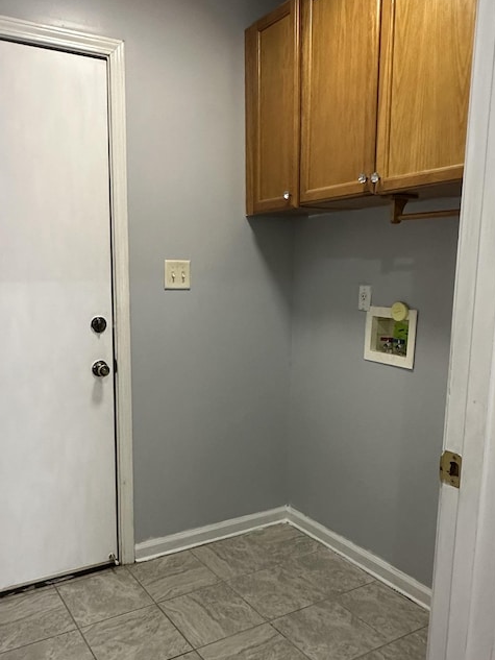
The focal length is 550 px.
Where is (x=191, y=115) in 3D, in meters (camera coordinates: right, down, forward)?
(-0.24, -0.91, 2.37)

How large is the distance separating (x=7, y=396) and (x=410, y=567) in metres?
1.74

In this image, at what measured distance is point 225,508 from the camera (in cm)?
268

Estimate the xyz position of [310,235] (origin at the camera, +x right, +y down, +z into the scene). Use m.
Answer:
(0.29, -0.44, 2.64)

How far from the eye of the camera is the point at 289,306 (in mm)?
2769

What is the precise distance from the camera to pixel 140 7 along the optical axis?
2.20 meters

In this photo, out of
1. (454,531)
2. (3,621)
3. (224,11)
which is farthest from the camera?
(224,11)

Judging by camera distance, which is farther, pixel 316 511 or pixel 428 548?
pixel 316 511

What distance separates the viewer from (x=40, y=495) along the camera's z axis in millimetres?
2180

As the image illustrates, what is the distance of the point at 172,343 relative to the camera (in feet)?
7.96

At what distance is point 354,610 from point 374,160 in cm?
167

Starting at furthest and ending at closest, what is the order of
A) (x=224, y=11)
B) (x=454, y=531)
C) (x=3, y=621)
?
1. (x=224, y=11)
2. (x=3, y=621)
3. (x=454, y=531)

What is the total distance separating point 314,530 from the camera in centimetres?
270

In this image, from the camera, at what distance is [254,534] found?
2.71 metres

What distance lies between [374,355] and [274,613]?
110 centimetres

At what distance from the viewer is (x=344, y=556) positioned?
2.52 m

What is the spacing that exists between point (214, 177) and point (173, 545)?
66.3 inches

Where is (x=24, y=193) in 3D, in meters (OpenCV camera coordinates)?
(-0.83, -0.51, 2.03)

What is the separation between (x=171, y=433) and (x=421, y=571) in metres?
1.18

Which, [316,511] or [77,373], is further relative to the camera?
[316,511]

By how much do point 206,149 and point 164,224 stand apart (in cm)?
39

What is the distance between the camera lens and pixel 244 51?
2.48 m
